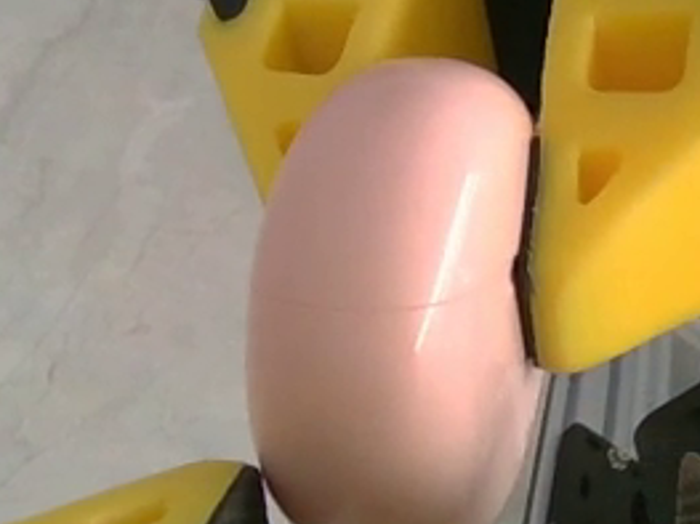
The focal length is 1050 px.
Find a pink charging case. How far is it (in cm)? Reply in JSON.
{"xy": [389, 376], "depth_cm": 8.4}
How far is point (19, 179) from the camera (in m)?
0.508
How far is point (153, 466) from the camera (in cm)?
44.8
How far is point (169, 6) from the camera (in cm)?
67.4
